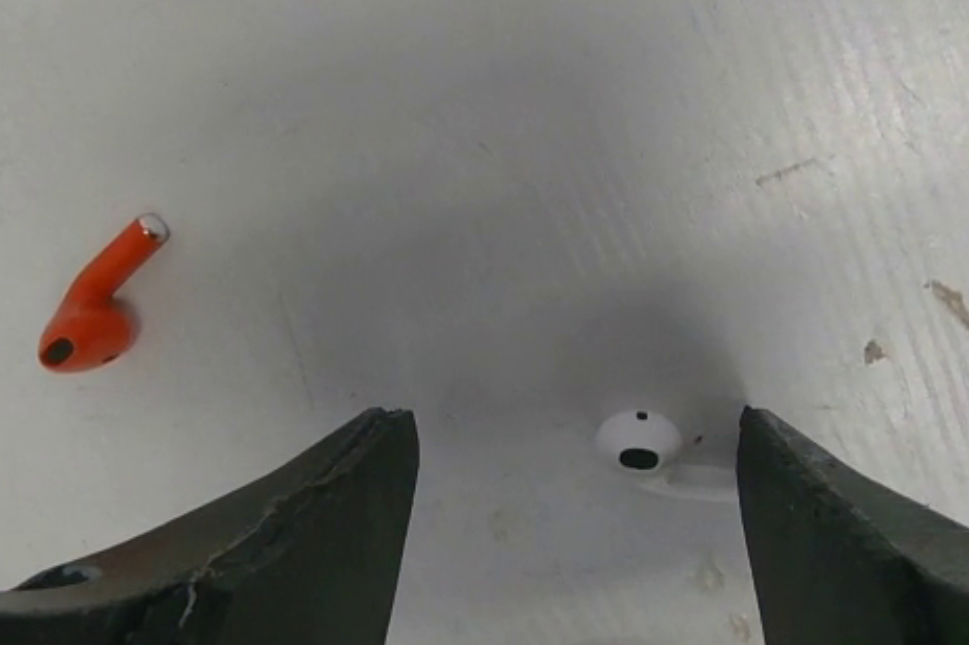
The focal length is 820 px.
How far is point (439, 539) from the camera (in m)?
0.162
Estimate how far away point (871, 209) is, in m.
0.142
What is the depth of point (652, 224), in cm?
14.5
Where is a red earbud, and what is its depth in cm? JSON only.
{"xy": [90, 328], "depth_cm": 14.7}
